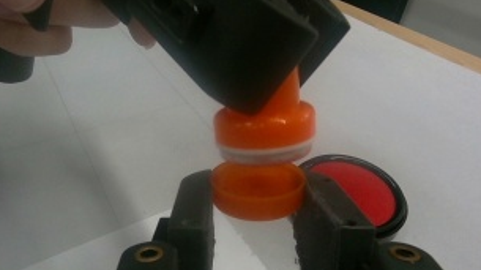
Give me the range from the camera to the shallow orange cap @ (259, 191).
8.3 cm.
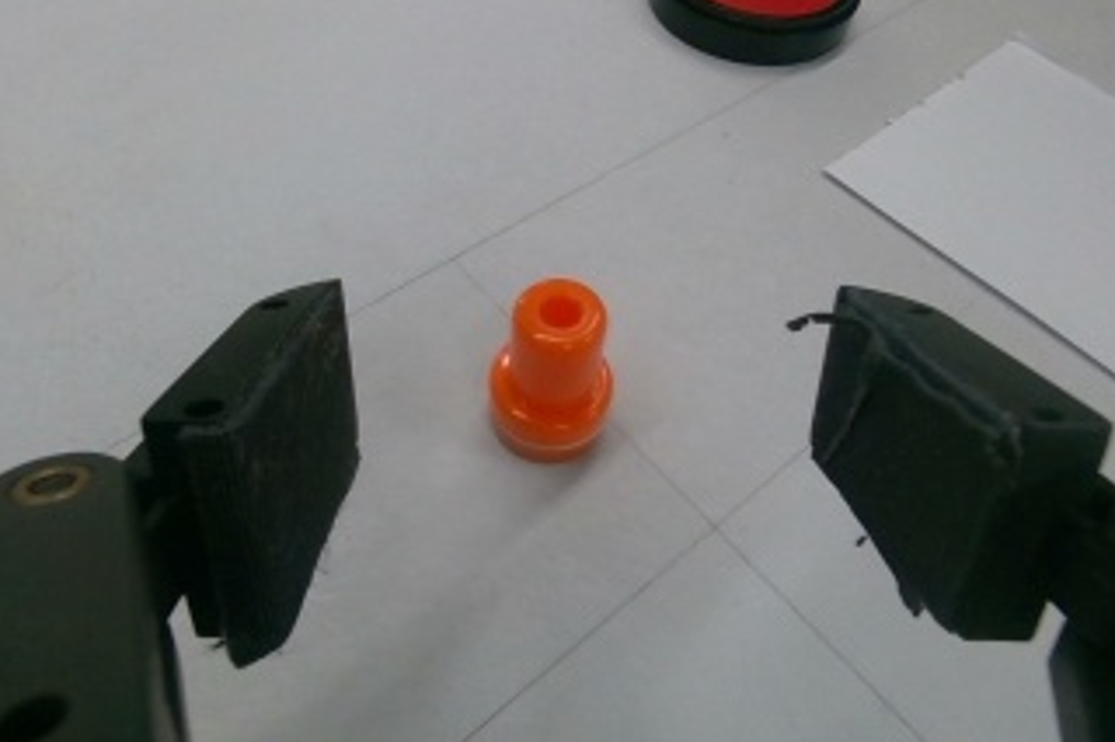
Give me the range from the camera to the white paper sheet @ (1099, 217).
20.9 cm.
